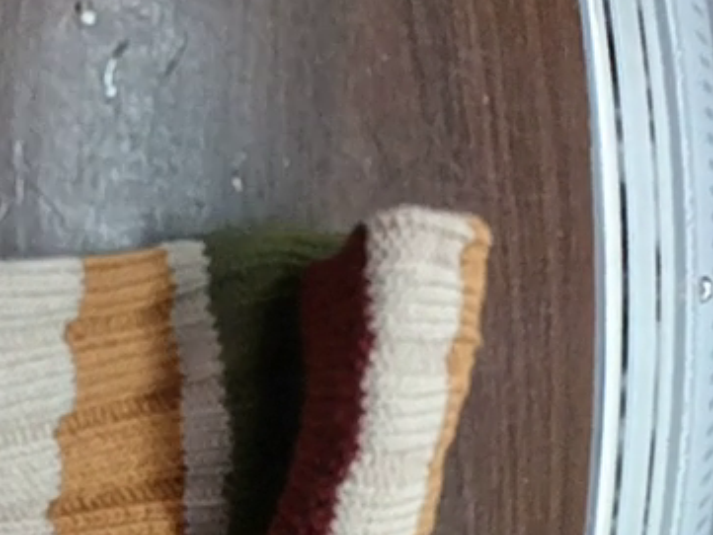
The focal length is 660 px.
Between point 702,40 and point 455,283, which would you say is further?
point 702,40

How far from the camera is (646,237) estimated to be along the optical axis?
200mm

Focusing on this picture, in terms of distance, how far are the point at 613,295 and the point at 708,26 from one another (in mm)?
163

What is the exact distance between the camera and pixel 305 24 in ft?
0.34

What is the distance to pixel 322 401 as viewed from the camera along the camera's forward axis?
0.08m

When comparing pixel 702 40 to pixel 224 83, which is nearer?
pixel 224 83

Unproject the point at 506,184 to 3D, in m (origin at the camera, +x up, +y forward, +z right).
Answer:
(0.018, 0.142, 0.033)

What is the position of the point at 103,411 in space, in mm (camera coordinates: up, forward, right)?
(-17, 73, -30)

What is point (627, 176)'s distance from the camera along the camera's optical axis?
0.19 metres

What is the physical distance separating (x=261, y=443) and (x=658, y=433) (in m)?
0.17

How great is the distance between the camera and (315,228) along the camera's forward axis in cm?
10.4

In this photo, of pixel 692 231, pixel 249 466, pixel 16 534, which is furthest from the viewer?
pixel 692 231

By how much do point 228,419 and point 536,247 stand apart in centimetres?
9.2

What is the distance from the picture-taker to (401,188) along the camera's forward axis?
0.12 m

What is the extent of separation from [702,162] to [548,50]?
0.384ft

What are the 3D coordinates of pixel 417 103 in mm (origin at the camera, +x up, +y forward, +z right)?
(31, 121, 12)

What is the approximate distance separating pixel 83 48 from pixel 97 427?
4.7cm

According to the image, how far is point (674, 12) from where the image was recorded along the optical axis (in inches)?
8.82

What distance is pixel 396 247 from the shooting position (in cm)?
7.1

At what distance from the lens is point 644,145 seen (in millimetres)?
200

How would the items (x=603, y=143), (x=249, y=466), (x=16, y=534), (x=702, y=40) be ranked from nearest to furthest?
(x=16, y=534) → (x=249, y=466) → (x=603, y=143) → (x=702, y=40)

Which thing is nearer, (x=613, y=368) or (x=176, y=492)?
(x=176, y=492)

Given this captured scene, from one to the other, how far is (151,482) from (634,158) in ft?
0.57
